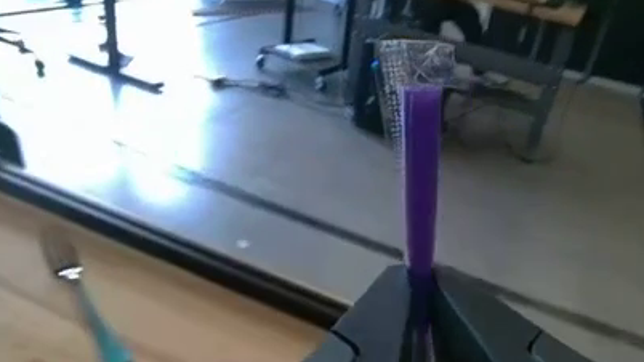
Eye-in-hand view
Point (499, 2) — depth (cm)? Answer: 254.7 centimeters
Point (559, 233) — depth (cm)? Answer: 215.1 centimeters
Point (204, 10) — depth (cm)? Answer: 440.4 centimeters
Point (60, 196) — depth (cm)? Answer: 55.1 centimeters
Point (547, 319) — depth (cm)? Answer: 165.6 centimeters
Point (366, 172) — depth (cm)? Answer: 242.0 centimeters
